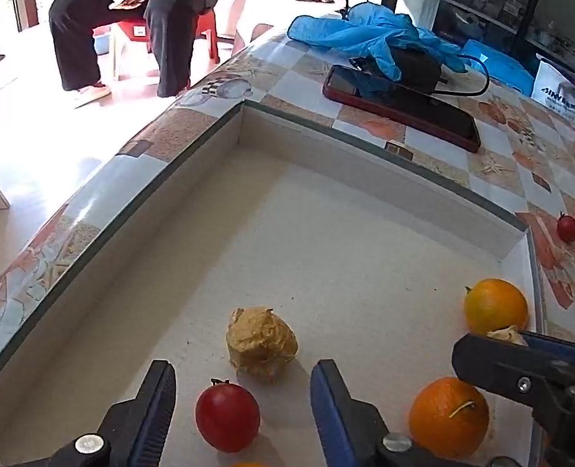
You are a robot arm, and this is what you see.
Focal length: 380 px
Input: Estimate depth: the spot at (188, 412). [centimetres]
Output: 13.5
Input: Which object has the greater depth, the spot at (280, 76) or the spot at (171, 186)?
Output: spot at (280, 76)
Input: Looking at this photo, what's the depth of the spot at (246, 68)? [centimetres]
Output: 34.8
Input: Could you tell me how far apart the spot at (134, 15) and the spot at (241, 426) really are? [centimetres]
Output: 142.2
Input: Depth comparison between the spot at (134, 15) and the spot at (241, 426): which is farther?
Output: spot at (134, 15)
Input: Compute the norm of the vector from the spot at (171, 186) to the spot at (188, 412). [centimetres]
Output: 11.2
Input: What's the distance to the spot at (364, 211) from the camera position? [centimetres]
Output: 23.7
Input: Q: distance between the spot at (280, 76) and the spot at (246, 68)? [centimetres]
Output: 3.3
